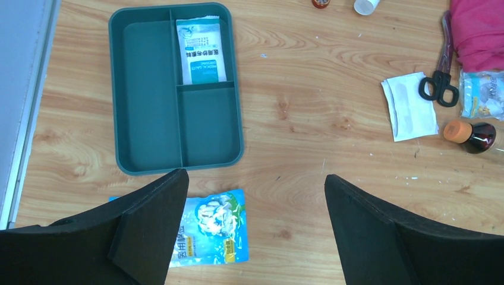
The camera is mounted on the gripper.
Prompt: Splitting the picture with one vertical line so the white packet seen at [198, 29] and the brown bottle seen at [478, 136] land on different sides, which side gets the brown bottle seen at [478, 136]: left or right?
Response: Right

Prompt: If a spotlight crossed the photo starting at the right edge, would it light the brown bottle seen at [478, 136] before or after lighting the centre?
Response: Before

